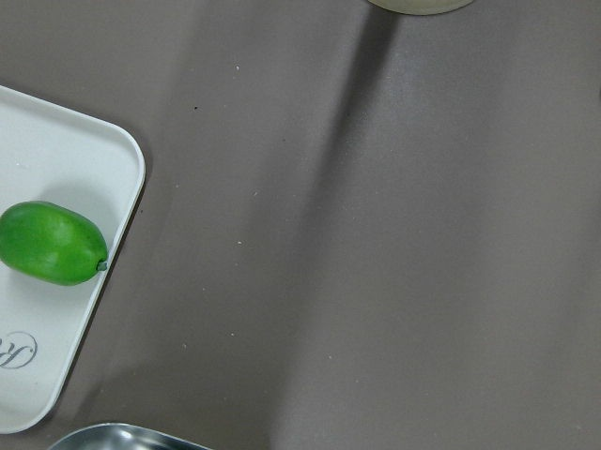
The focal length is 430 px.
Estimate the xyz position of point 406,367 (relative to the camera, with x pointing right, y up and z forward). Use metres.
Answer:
(0.072, -0.100, 0.301)

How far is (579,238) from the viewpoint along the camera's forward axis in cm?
31.0

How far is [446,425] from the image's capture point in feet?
0.974

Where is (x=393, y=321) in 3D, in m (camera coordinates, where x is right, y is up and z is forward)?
(0.065, -0.069, 0.305)

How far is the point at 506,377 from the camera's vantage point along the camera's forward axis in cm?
30.0

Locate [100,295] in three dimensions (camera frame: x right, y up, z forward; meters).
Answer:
(-0.142, -0.051, 0.307)

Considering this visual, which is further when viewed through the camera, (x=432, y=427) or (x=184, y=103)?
(x=184, y=103)

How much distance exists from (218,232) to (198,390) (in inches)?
4.36

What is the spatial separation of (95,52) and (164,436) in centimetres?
27.6

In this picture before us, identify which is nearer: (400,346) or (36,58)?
(400,346)

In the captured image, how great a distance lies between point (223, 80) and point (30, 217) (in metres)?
0.161

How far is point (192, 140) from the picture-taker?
319 mm

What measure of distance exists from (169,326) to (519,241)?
0.839 ft

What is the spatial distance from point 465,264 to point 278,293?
13.4 centimetres

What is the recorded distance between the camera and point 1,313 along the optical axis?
304 millimetres

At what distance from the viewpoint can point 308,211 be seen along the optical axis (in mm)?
313

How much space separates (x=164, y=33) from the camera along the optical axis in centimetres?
32.8

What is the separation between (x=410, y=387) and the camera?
0.984 feet

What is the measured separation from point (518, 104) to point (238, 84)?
0.682 feet

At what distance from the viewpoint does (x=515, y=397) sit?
0.299m

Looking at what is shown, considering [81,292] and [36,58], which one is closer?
[81,292]
